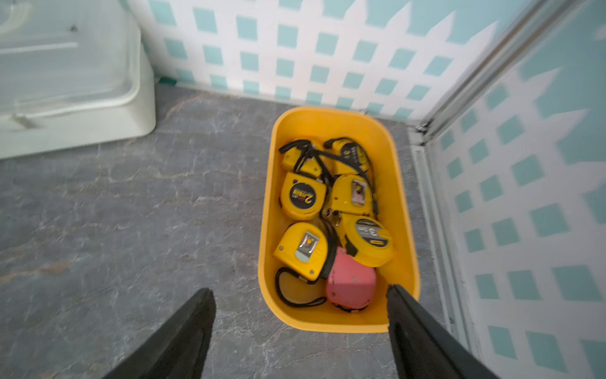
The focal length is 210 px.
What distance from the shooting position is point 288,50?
13.98 inches

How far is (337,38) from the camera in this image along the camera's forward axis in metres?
0.33

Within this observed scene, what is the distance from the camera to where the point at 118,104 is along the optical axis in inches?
10.26

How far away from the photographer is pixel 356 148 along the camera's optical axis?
0.32m

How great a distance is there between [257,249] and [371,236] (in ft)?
0.47

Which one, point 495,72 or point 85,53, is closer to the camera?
point 85,53

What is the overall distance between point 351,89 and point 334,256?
299mm

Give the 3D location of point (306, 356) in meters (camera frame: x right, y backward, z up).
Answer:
(0.008, -0.236, -0.178)

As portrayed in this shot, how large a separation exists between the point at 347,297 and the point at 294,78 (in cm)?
34.6

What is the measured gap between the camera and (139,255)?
257mm

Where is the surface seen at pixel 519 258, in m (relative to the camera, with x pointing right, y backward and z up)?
(0.278, -0.266, -0.088)

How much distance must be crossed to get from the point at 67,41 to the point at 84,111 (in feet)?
0.24

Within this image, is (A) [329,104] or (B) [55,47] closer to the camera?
(B) [55,47]

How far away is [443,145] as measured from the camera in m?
0.39

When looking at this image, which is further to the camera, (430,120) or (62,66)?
(430,120)

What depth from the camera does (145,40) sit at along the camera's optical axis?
1.129ft

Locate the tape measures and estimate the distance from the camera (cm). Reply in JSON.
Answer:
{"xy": [303, 197], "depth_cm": 28.0}

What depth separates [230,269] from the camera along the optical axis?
0.26m

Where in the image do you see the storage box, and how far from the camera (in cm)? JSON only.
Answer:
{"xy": [271, 216], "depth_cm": 24.8}
